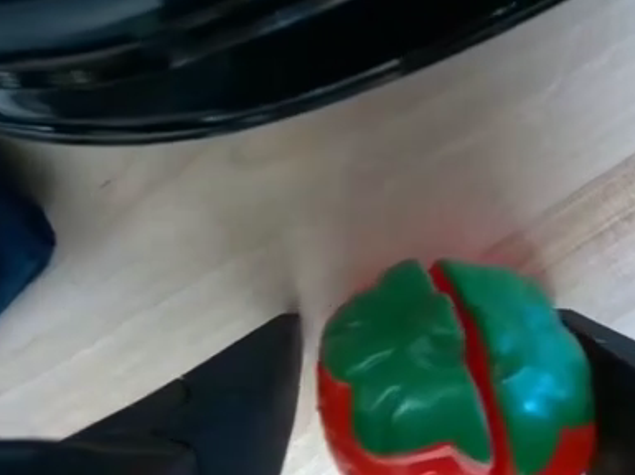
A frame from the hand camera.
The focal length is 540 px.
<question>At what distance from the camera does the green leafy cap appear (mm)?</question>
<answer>Approximately 76 millimetres.</answer>
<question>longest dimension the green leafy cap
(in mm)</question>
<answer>Approximately 44 millimetres.</answer>
